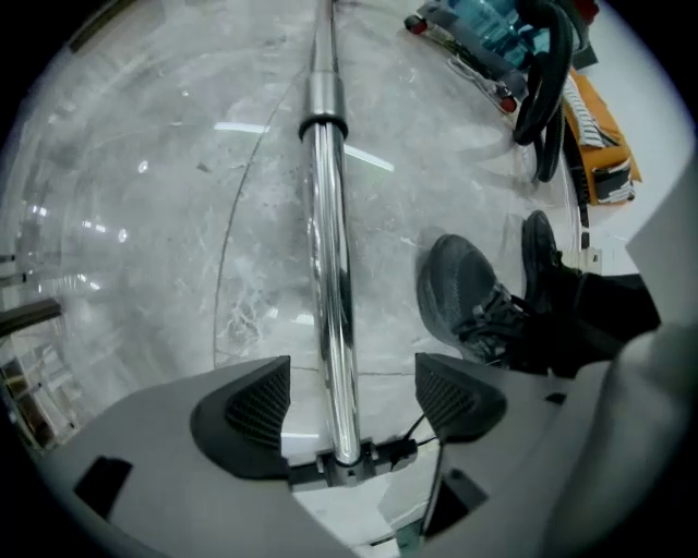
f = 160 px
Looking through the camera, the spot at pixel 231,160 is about 0.123 meters away.
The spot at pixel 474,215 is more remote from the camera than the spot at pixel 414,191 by 0.035 meters.
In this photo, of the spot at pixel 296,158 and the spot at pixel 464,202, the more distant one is the spot at pixel 464,202.
